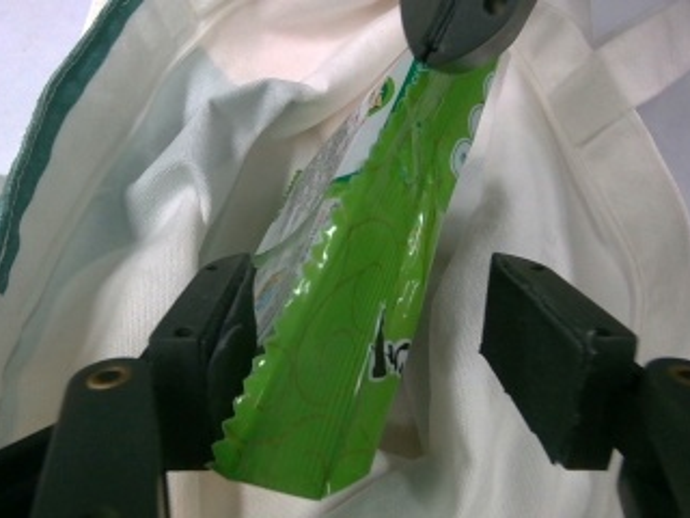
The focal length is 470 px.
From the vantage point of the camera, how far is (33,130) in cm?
12.9

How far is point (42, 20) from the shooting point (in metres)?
0.283

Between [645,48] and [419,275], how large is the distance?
14.4 cm

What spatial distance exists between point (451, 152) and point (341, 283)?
36 mm

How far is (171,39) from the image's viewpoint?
19.0 centimetres

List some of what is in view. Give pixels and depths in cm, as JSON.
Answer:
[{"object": "white cloth bag", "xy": [559, 216], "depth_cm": 18.4}, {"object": "green packet", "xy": [343, 324], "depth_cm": 7.6}]

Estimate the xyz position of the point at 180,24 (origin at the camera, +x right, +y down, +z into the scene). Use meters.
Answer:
(-0.069, -0.098, 0.192)

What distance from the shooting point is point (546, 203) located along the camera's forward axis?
181 mm

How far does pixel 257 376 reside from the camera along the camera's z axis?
0.071 m

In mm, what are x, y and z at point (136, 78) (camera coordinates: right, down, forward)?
(-78, -67, 171)

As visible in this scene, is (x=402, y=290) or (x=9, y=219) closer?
(x=402, y=290)

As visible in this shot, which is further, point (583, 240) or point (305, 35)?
point (305, 35)

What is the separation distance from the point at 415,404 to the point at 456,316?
0.042 metres

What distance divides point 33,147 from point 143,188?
37mm

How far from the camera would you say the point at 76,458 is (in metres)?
0.047

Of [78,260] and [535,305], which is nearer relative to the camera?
[535,305]

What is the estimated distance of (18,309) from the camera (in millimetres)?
113

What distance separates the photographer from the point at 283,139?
19.8 centimetres
